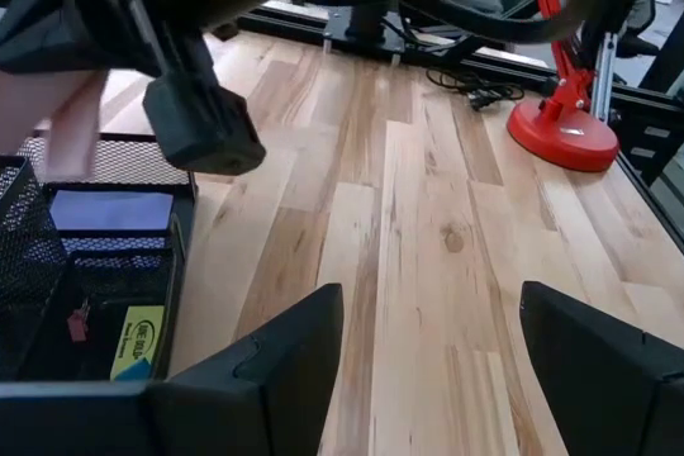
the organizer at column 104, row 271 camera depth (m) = 0.247
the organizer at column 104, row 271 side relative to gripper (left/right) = left
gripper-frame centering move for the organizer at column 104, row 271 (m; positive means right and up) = [-0.191, -0.052]
